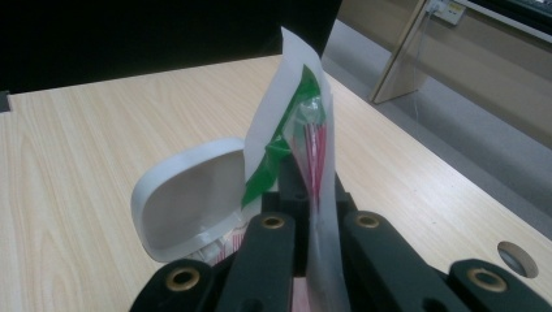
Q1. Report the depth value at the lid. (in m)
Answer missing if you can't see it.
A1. About 0.145 m

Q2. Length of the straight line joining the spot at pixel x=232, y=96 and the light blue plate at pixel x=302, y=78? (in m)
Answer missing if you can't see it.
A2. missing

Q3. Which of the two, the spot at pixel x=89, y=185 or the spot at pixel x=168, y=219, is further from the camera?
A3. The spot at pixel x=89, y=185

